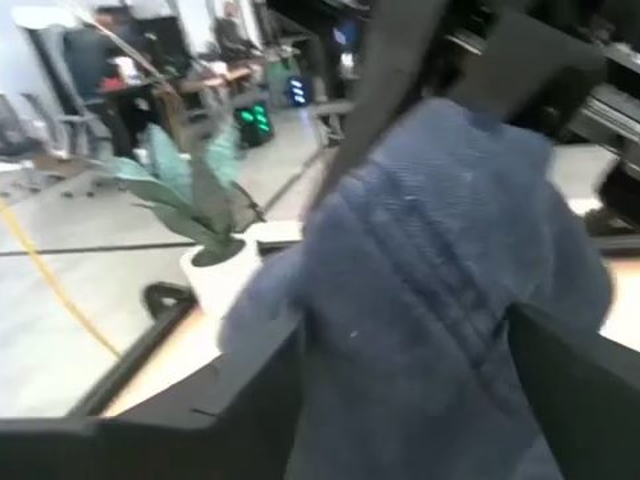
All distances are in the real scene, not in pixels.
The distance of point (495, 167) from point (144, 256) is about 327 cm.
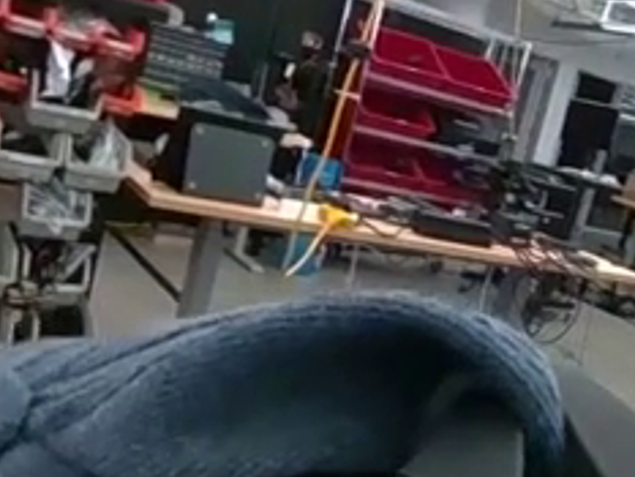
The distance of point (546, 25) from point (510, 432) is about 609 cm.
